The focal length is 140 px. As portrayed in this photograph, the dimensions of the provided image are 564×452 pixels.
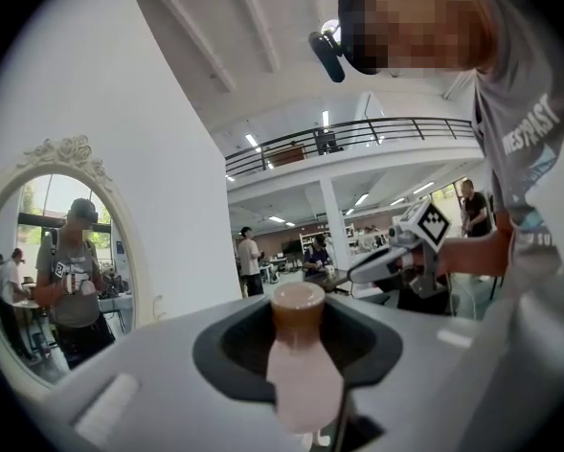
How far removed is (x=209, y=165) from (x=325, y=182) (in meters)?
2.069

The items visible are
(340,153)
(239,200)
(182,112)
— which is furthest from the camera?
(239,200)

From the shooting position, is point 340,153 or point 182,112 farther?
point 340,153

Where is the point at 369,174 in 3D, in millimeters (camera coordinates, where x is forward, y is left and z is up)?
(2716, -1873, 1116)

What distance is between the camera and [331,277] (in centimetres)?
190.3

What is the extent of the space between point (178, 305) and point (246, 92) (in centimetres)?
422.3

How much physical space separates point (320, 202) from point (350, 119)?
8.982ft

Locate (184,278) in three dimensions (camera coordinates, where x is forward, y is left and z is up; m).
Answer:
(0.568, 0.439, -0.233)

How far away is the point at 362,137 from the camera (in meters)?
2.536

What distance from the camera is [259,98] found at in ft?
9.309

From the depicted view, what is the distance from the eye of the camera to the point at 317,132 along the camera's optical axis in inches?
107.60

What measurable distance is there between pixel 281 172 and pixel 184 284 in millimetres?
2390

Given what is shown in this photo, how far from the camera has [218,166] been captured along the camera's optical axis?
3.171 ft

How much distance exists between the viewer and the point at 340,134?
2.688 m

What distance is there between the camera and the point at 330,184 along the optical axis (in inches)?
96.14

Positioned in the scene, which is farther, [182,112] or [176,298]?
[182,112]

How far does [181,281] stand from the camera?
21.58 inches

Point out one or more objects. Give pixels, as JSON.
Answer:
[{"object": "bottle", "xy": [303, 380]}]
